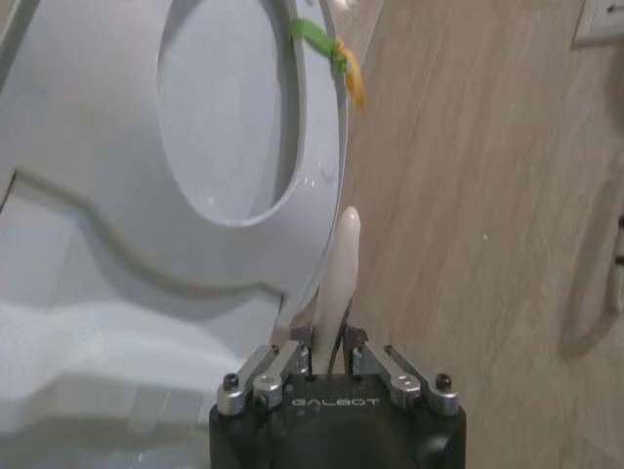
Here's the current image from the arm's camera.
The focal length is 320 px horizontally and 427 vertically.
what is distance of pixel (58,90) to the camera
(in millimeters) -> Roughly 273 mm.
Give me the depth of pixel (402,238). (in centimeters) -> Roughly 75.6 cm.
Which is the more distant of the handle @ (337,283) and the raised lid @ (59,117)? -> The raised lid.
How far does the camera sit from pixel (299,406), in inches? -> Roughly 5.0 in.
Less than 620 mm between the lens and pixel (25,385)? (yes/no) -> Yes.
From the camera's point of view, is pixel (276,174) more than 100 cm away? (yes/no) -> No.
